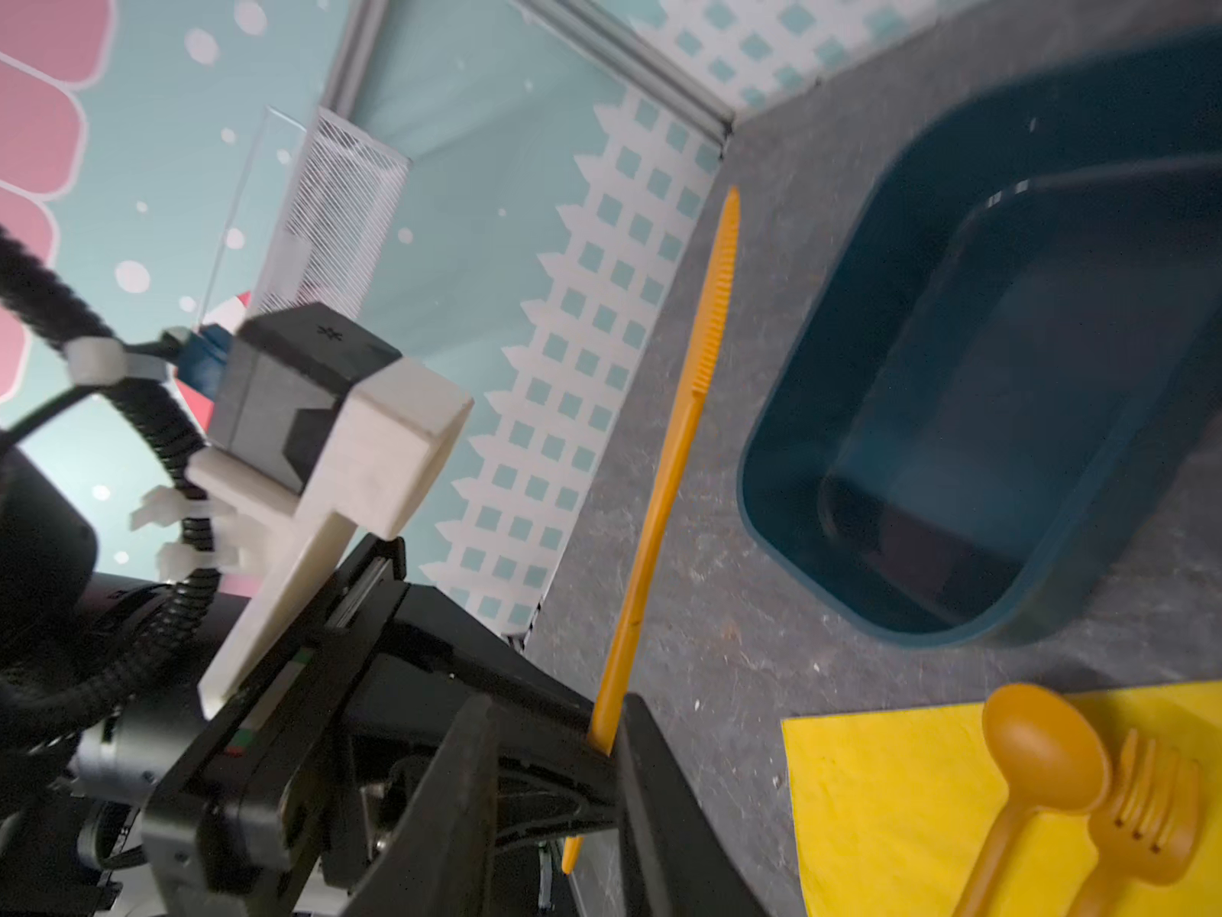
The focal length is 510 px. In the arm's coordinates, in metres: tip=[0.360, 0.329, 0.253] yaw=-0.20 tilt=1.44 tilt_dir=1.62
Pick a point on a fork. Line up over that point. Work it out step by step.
Fork: at (1146, 823)
Spot straight below the gripper: (1157, 860)
Gap right in the picture ≈ 0.003 m
Gap up in the picture ≈ 0.009 m
Picture right, in the arm's axes = (cos(yaw), sin(yaw)) = (cos(-0.20), sin(-0.20)) = (0.980, -0.199)
Picture up, in the arm's axes = (-sin(yaw), cos(yaw)) = (0.199, 0.980)
Move = gap right × picture right + gap up × picture up = 0.003 × (0.980, -0.199) + 0.009 × (0.199, 0.980) = (0.005, 0.008) m
New position = tip + move = (0.360, 0.329) + (0.005, 0.008) = (0.365, 0.337) m
Length of the move = √(0.005² + 0.008²) = 0.009 m
Lined up to begin with (within 0.02 m)? 0.009 < 0.02, so yes
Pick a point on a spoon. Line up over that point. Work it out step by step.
Spoon: at (1045, 746)
Spot straight below the gripper: (1157, 860)
Gap right in the picture ≈ -0.007 m
Gap up in the picture ≈ 0.032 m
Picture right, in the arm's axes = (cos(yaw), sin(yaw)) = (cos(-0.20), sin(-0.20)) = (0.980, -0.199)
Picture up, in the arm's axes = (-sin(yaw), cos(yaw)) = (0.199, 0.980)
Move = gap right × picture right + gap up × picture up = -0.007 × (0.980, -0.199) + 0.032 × (0.199, 0.980) = (0.000, 0.033) m
New position = tip + move = (0.360, 0.329) + (0.000, 0.033) = (0.360, 0.362) m
Length of the move = √(0.000² + 0.033²) = 0.033 m
Lined up to begin with (within 0.02 m)? 0.033 ≥ 0.02, so no
